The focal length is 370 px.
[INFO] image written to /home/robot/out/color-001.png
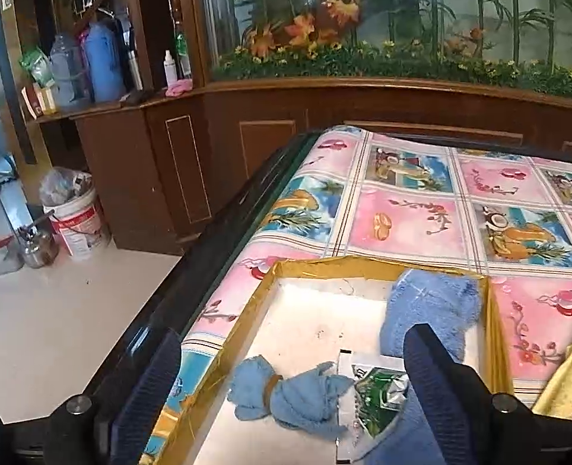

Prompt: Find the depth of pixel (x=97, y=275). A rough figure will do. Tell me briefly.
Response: The camera depth at pixel (x=97, y=275) is 162 centimetres.

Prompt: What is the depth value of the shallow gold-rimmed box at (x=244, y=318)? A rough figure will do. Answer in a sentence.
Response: The z-distance from the camera to the shallow gold-rimmed box at (x=244, y=318) is 27 centimetres.

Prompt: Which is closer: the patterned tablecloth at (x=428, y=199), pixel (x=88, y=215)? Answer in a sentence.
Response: Between the patterned tablecloth at (x=428, y=199) and pixel (x=88, y=215), the one more in the foreground is the patterned tablecloth at (x=428, y=199).

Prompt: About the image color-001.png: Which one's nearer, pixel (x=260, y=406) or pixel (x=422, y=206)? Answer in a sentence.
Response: For pixel (x=260, y=406) versus pixel (x=422, y=206), closer to the camera is pixel (x=260, y=406).

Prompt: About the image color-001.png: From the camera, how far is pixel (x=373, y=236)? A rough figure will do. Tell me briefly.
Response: The camera is separated from pixel (x=373, y=236) by 40 centimetres.

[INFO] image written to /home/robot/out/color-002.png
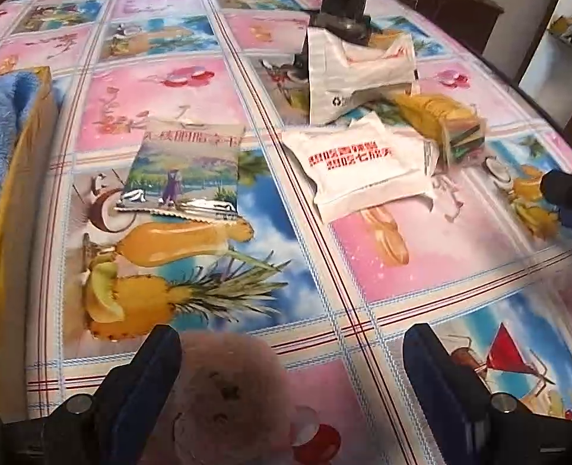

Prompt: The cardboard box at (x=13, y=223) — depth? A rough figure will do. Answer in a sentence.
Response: The distance from the camera to the cardboard box at (x=13, y=223) comes out to 14 centimetres.

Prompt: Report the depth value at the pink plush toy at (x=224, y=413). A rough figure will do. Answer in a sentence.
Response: As far as I can tell, the pink plush toy at (x=224, y=413) is 14 centimetres from the camera.

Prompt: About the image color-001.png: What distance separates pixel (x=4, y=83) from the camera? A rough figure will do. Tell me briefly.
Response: The range from the camera to pixel (x=4, y=83) is 150 centimetres.

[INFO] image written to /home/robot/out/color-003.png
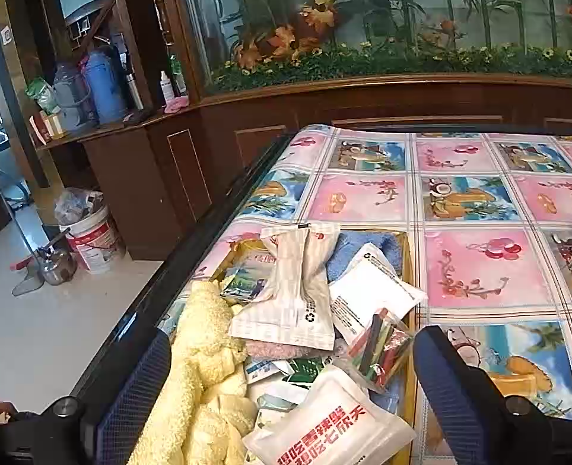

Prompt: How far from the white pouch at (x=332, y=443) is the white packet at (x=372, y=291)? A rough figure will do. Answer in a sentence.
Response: The Euclidean distance from the white packet at (x=372, y=291) to the white pouch at (x=332, y=443) measures 13 centimetres.

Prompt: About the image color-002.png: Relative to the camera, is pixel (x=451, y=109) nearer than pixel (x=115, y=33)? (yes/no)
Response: Yes

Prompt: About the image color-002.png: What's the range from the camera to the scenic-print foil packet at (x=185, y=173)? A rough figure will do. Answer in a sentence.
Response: Along the camera's viewing axis, the scenic-print foil packet at (x=185, y=173) is 21 centimetres out.

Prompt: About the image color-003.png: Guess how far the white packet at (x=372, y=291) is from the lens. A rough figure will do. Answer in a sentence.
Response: The camera depth at the white packet at (x=372, y=291) is 28 centimetres.

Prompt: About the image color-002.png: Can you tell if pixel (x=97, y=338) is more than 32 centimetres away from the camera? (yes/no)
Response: No

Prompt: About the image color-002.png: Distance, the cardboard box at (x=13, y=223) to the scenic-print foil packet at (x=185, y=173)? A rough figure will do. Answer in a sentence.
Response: Going straight from the cardboard box at (x=13, y=223) to the scenic-print foil packet at (x=185, y=173) covers 10 centimetres.

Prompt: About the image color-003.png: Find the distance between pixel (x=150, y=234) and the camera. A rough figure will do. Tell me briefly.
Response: Pixel (x=150, y=234) appears at a camera distance of 178 centimetres.

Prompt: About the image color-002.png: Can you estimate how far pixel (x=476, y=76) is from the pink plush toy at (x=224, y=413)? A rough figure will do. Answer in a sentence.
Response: The segment joining the pink plush toy at (x=224, y=413) and pixel (x=476, y=76) has a length of 46 centimetres.

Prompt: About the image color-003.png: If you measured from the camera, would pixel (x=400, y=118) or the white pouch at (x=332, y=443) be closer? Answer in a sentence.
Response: Out of pixel (x=400, y=118) and the white pouch at (x=332, y=443), closest to the camera is the white pouch at (x=332, y=443).

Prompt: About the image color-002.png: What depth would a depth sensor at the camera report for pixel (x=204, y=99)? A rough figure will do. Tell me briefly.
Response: The camera sees pixel (x=204, y=99) at a depth of 28 centimetres.

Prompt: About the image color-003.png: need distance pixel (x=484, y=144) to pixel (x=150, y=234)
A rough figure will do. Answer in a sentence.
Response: The real-world distance between pixel (x=484, y=144) and pixel (x=150, y=234) is approximately 160 centimetres.

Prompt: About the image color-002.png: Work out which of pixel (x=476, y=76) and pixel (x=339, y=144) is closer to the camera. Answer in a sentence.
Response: Checking pixel (x=476, y=76) against pixel (x=339, y=144), the one with less depth is pixel (x=339, y=144).

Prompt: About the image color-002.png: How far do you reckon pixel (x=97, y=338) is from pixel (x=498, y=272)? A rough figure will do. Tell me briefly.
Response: Pixel (x=97, y=338) and pixel (x=498, y=272) are 23 centimetres apart.

